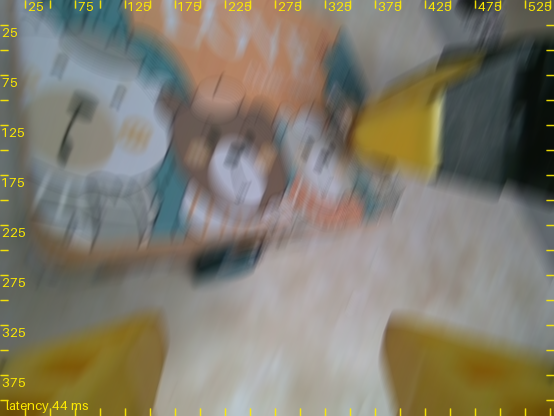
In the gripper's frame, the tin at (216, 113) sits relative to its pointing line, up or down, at 4.9 centimetres up.
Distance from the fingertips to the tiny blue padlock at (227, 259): 6.3 centimetres.
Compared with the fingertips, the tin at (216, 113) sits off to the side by 2.2 centimetres left.
